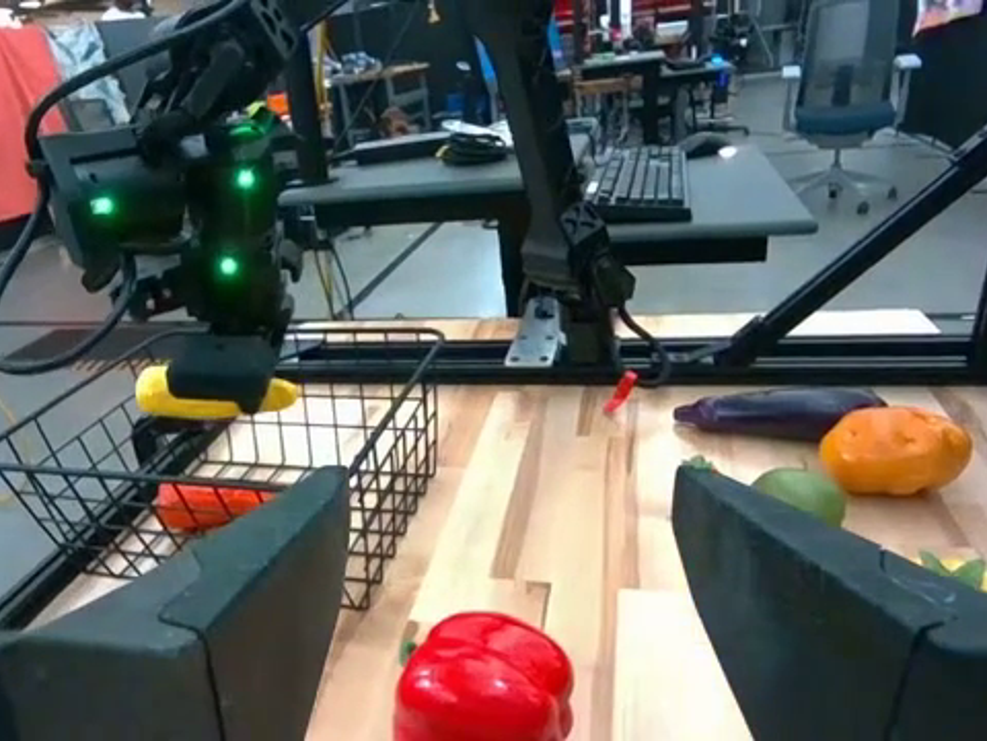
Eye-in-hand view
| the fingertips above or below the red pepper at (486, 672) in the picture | above |
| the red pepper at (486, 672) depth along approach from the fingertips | 15 cm |
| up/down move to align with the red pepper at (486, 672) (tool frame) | 18 cm down |
